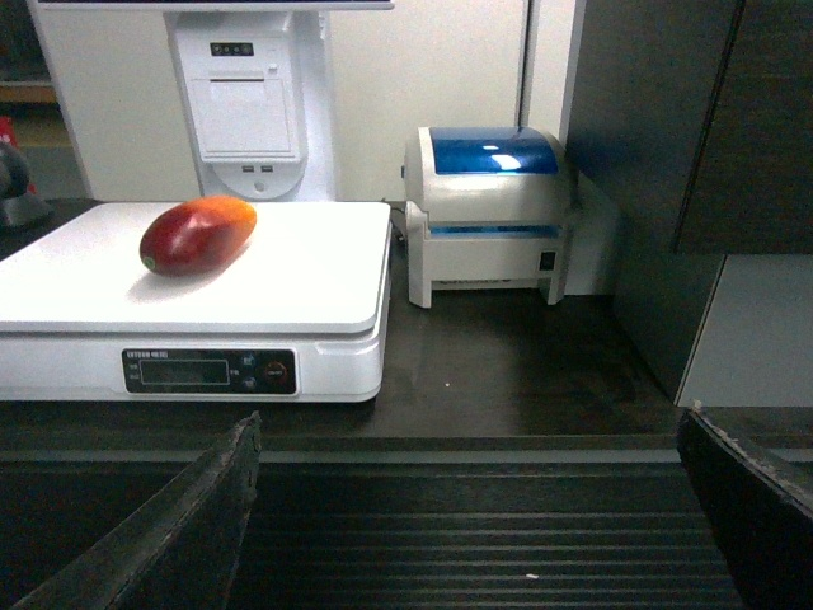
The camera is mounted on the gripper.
Operator: How wide must the gripper open to fit around the mango in centimetres?
Robot: 6.5
Operator: What's your best estimate of how long the mango is in centimetres?
Robot: 9.2
Operator: Who is nearer to the camera, the dark cabinet or the mango?
Robot: dark cabinet
